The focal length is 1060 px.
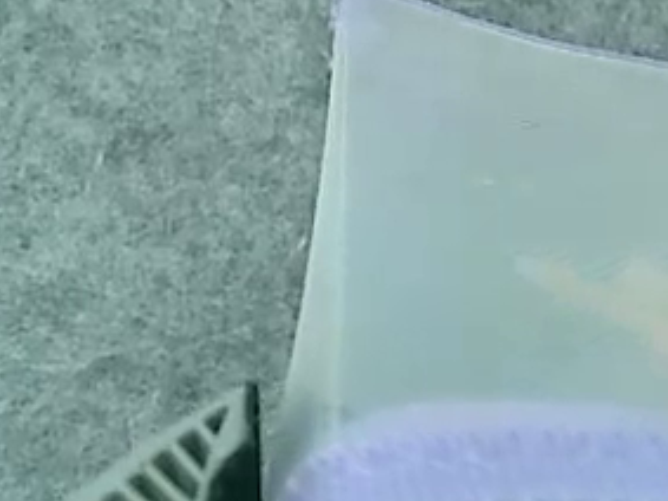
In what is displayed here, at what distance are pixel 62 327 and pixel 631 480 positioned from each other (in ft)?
0.608

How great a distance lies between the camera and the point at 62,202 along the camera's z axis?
259 millimetres

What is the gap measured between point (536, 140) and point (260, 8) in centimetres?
7.8

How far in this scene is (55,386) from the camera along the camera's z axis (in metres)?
0.257

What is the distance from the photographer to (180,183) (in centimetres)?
26.7

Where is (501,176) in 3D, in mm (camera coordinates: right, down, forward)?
(40, -18, 251)

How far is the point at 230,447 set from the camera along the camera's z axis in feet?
0.411

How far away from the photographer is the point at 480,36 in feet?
0.934

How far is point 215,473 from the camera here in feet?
0.390

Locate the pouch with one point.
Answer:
[586, 268]

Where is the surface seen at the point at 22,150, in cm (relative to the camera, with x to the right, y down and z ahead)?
(-7.5, -2.4, 25.7)

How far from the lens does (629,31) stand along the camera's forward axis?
12.02 inches

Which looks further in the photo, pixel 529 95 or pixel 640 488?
pixel 529 95

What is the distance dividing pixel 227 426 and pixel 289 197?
5.87 inches

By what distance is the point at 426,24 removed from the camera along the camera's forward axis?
284 mm

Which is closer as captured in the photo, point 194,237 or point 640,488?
point 640,488

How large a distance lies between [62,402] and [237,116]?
8.3 centimetres
